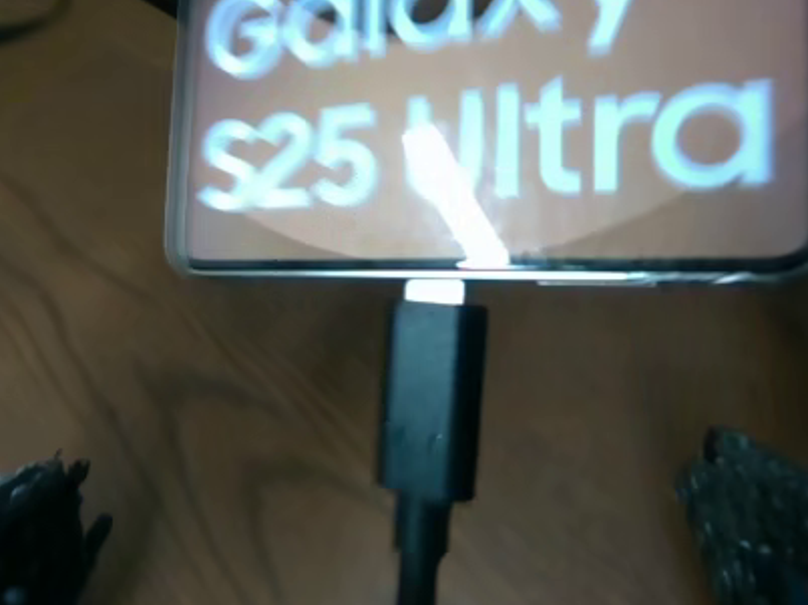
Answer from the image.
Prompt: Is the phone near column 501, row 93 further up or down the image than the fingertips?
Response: up

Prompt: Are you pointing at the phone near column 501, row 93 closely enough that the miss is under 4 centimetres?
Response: no

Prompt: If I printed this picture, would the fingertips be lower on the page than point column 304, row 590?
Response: no

